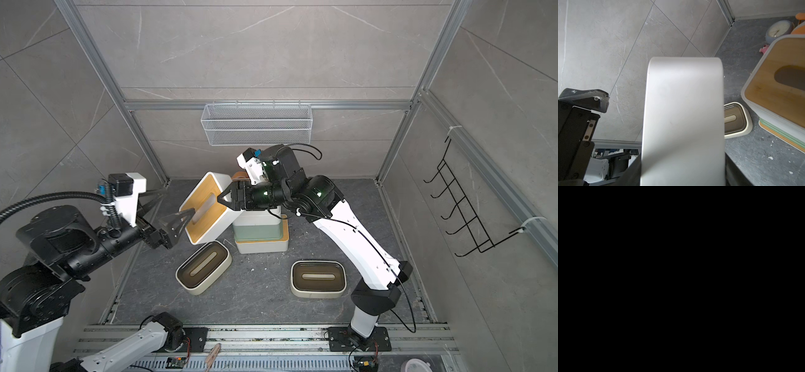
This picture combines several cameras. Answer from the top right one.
Say which is more distant from the camera: point (616, 44) or the top box near (791, 83). Answer in a sentence.
Between point (616, 44) and the top box near (791, 83), the one lying at greater depth is point (616, 44).
How far off is the top box near (791, 83) from point (752, 54)? Answer in a sentence.
The distance of point (752, 54) from the top box near (791, 83) is about 440 mm.
Give the depth of point (637, 63) relative to the camera. Answer in a sentence.
The depth of point (637, 63) is 535 mm.
Point (797, 109) — depth? Answer in a sentence.
The depth of point (797, 109) is 132 mm.
How much farther from the viewer is point (744, 79) than point (786, 170)? Answer in a sentence.
Point (744, 79) is more remote from the camera than point (786, 170) by 176 mm.
Does point (752, 54) appear deeper in the image than point (746, 99)? Return a boolean.
True
